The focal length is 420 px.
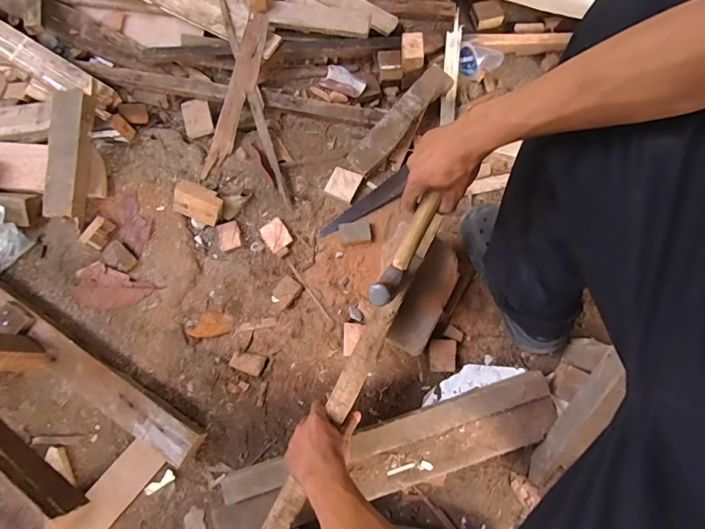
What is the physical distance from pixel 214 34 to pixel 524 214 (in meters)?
0.696

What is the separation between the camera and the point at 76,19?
86.0cm

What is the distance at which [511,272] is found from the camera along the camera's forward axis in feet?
2.081

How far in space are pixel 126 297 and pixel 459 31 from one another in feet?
2.678

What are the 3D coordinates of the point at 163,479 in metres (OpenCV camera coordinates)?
(-0.315, 0.358, 0.695)

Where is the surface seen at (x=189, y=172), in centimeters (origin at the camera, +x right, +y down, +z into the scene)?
(-32.7, -18.4, 83.9)

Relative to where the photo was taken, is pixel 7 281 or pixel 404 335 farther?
pixel 7 281

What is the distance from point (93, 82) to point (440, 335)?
79.6 cm

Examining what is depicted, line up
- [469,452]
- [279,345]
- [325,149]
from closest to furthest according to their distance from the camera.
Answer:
1. [469,452]
2. [279,345]
3. [325,149]

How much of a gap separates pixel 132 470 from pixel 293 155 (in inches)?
24.58

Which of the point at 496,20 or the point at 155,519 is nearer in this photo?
the point at 155,519

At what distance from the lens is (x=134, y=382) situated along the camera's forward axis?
2.322 feet

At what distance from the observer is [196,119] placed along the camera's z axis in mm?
873

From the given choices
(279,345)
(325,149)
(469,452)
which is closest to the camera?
(469,452)

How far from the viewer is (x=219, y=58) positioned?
852 millimetres

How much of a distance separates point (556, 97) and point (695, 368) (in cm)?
24.5

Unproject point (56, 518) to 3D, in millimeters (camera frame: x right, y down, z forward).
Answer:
(-278, 238, 391)

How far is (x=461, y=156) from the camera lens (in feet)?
1.491

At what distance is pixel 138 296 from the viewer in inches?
30.54

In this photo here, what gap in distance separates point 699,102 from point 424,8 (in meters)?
0.733

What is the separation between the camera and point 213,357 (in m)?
0.762

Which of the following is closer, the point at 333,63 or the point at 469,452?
the point at 469,452

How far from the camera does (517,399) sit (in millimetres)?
666
